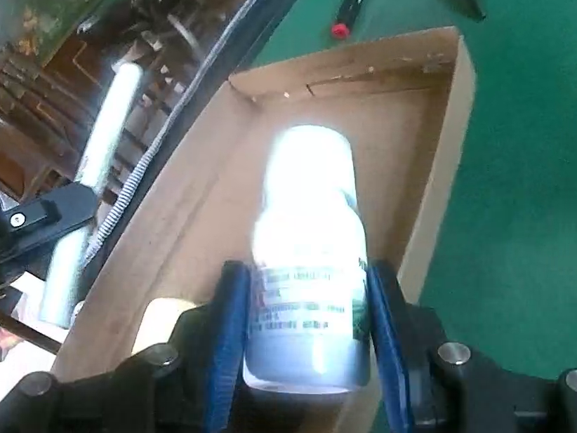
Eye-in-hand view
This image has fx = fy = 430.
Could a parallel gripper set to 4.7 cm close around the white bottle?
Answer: yep
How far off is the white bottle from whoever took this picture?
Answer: ~9.7 cm
